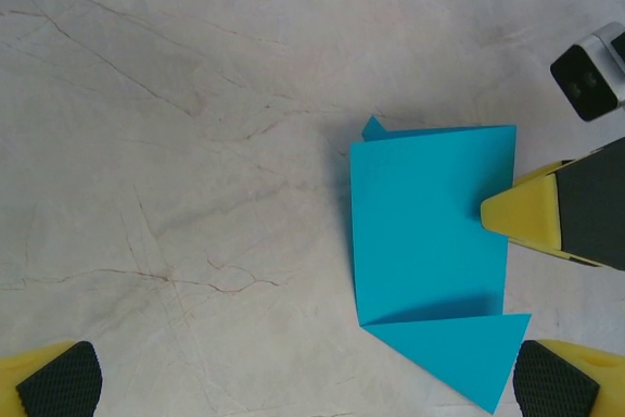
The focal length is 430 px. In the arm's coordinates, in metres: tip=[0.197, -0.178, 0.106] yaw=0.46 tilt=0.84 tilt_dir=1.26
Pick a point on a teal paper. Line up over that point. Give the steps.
Teal paper: at (430, 268)
Spot straight below the gripper: (160, 315)
Gap right in the picture ≈ 0.137 m
Gap up in the picture ≈ 0.013 m
Picture right, in the arm's axes = (cos(yaw), sin(yaw)) = (cos(0.46), sin(0.46)) = (0.896, 0.444)
Picture up, in the arm's axes = (-sin(yaw), cos(yaw)) = (-0.444, 0.896)
Move = gap right * picture right + gap up * picture up = 0.137 * (0.896, 0.444) + 0.013 * (-0.444, 0.896) = (0.117, 0.072) m
Target = tip + move = (0.197, -0.178) + (0.117, 0.072) = (0.314, -0.106) m
Length of the move = sqrt(0.117^2 + 0.072^2) = 0.137 m
Lined up before the move (within 0.02 m)? 0.137 >= 0.02, so no
